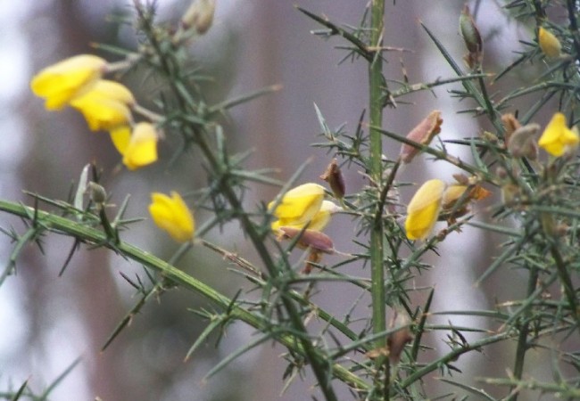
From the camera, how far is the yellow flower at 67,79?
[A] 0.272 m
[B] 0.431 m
A
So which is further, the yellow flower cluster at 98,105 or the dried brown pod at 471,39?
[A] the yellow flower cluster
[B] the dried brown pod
B
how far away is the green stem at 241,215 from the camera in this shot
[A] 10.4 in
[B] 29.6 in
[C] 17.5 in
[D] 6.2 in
A
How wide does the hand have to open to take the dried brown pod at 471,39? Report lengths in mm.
5 mm
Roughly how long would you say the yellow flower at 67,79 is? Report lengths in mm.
17 mm
